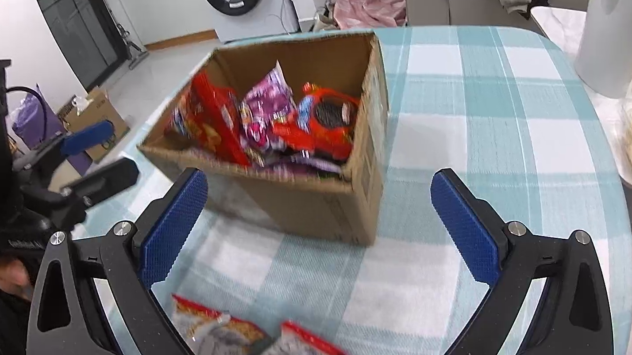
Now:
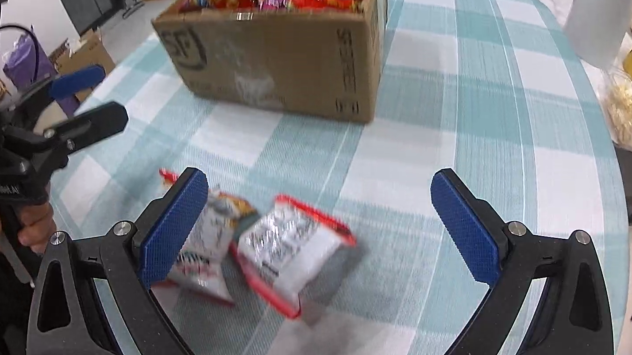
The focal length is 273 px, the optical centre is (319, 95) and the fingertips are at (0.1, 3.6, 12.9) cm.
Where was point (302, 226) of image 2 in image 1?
out of view
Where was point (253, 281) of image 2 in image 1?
out of view
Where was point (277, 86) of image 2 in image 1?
[273, 218]
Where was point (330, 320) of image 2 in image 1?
out of view
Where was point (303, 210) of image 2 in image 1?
[307, 340]
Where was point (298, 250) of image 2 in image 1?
out of view
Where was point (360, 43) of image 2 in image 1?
[350, 204]
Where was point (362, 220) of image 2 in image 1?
[363, 342]
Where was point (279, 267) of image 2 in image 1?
out of view
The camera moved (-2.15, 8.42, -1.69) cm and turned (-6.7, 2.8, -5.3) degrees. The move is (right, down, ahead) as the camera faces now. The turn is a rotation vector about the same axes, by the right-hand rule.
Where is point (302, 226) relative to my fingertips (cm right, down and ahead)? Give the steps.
Same point in image 1: out of view, so can't triangulate
Depth ≈ 15.7 cm
Right of the camera ≈ -1.1 cm
Down from the camera ≈ 8.2 cm
Offset = (right, down, depth) - fingertips = (-1.1, 8.2, 15.7) - (0.1, 3.6, 12.9) = (-1.2, 4.6, 2.8) cm
Between the fingers? no
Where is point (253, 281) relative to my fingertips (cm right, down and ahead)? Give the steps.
Same point in image 1: out of view, so can't triangulate
Depth ≈ 14.1 cm
Right of the camera ≈ -4.2 cm
Down from the camera ≈ 11.9 cm
Offset = (right, down, depth) - fingertips = (-4.2, 11.9, 14.1) - (0.1, 3.6, 12.9) = (-4.3, 8.3, 1.2) cm
Between the fingers? no
